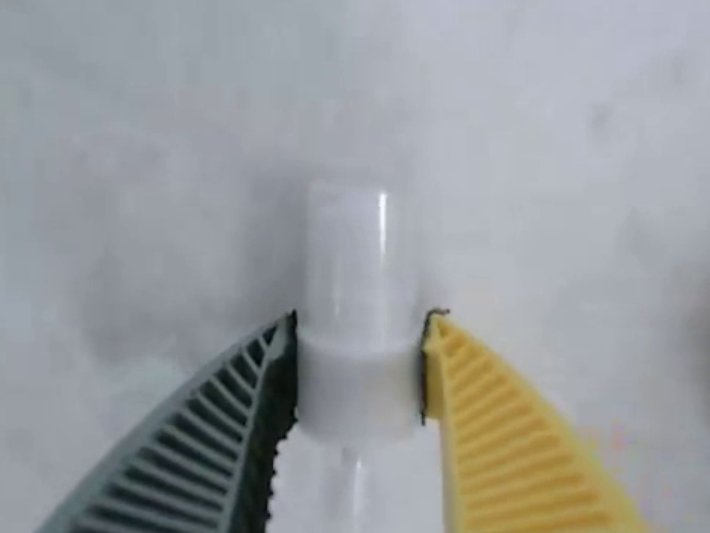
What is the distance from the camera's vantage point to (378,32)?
0.12 meters

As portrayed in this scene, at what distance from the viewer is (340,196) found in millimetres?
115

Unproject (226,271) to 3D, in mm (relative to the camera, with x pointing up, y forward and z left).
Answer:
(-1, 124, 23)

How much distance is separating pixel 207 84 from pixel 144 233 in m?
0.03

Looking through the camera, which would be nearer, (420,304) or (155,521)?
(155,521)

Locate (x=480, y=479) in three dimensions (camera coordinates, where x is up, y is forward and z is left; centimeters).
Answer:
(-2.8, 9.2, -1.7)

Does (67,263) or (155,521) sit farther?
(67,263)

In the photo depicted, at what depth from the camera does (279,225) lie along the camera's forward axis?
4.83 inches

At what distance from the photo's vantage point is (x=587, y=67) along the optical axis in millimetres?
121

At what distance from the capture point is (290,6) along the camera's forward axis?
114mm

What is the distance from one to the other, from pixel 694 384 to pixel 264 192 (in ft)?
0.31

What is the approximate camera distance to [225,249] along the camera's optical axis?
4.83 inches

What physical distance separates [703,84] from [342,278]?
76 mm

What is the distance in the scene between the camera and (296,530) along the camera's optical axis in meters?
0.14

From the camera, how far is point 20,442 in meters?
0.13

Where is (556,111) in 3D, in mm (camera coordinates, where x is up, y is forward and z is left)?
(28, 122, -36)

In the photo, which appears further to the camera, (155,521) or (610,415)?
(610,415)

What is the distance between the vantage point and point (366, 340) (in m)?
0.11

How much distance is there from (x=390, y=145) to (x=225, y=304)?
0.04 meters

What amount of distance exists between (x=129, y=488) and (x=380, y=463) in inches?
2.31

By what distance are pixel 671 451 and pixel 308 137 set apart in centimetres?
9.7
